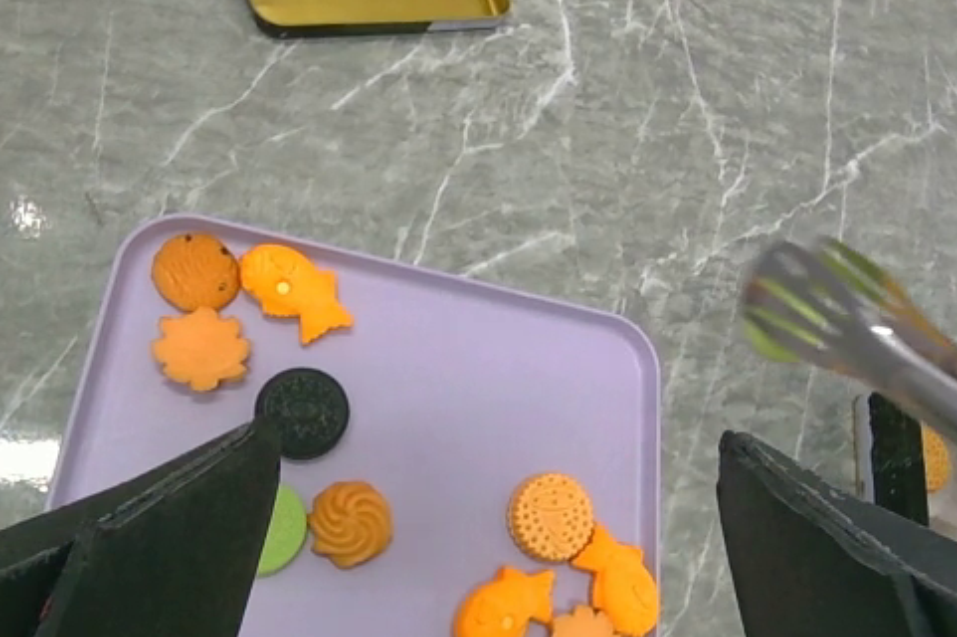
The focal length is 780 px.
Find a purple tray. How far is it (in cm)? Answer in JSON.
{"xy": [482, 387], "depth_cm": 44.1}
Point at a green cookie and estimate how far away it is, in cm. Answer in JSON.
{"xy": [287, 526], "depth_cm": 36.9}
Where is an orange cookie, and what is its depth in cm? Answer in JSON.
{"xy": [195, 267], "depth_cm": 39.0}
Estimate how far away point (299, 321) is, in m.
0.406
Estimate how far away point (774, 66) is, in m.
0.647
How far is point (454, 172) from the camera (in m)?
0.484
